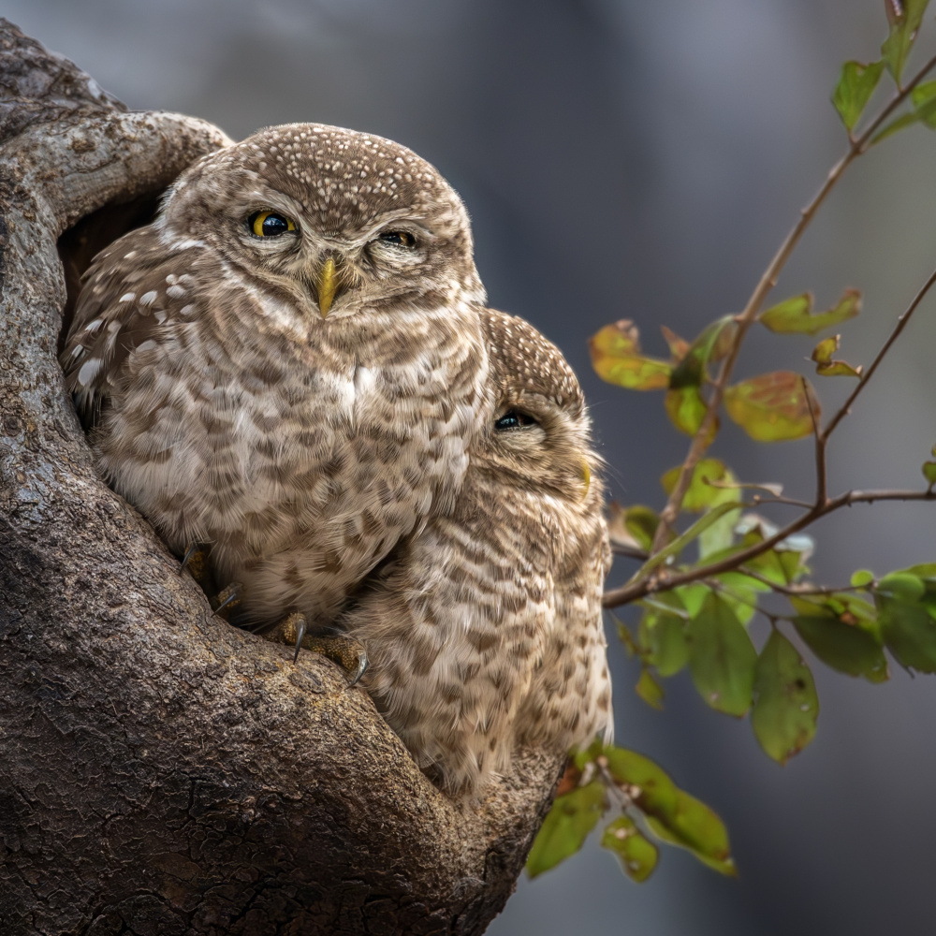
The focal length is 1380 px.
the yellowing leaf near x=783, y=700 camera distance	404 millimetres
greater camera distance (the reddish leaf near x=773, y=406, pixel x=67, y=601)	the reddish leaf near x=773, y=406
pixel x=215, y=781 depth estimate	305 millimetres
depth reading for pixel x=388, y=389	333 millimetres
